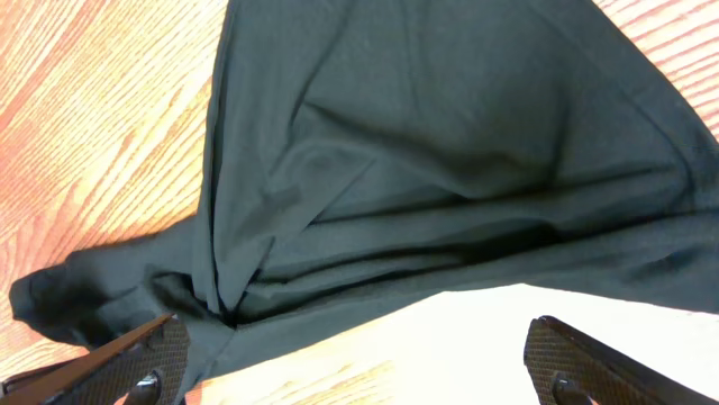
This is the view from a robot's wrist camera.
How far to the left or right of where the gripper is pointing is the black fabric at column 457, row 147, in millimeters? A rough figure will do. right by 67 millimetres
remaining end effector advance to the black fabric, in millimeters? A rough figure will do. about 165 millimetres
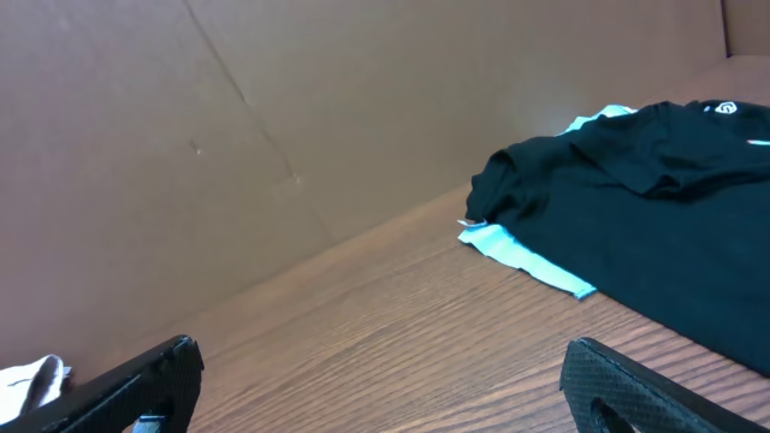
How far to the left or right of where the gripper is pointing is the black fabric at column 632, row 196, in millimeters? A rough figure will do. right by 234 millimetres
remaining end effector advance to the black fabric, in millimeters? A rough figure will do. about 269 millimetres
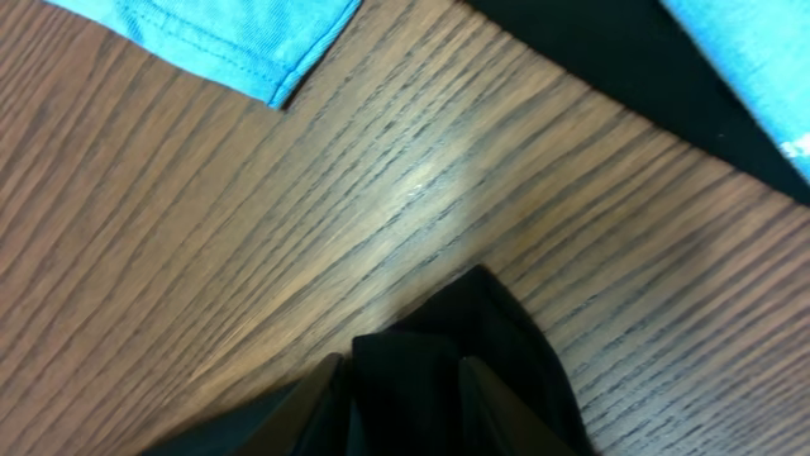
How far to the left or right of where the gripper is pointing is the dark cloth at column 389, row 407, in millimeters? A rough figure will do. left by 4 millimetres
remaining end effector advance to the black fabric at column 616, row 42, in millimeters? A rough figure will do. about 51 millimetres
